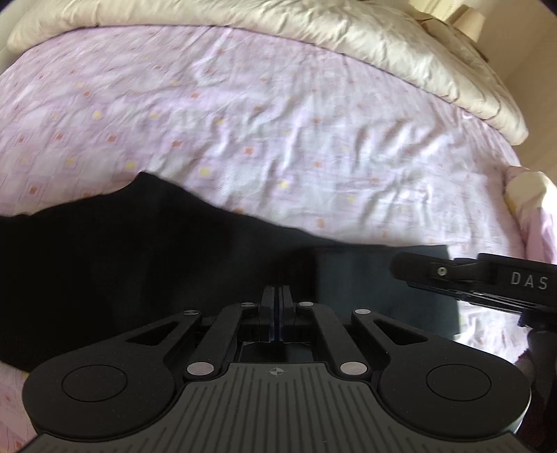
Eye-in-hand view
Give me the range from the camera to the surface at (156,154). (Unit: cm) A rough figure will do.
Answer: 26 centimeters.
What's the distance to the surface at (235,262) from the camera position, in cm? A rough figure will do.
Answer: 22 centimeters.
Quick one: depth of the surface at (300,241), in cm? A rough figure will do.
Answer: 24 centimeters.
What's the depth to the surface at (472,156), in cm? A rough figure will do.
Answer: 48 centimeters.
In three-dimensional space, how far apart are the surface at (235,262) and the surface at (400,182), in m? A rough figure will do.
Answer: 0.28 meters.
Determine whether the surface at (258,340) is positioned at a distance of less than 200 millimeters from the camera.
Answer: Yes.
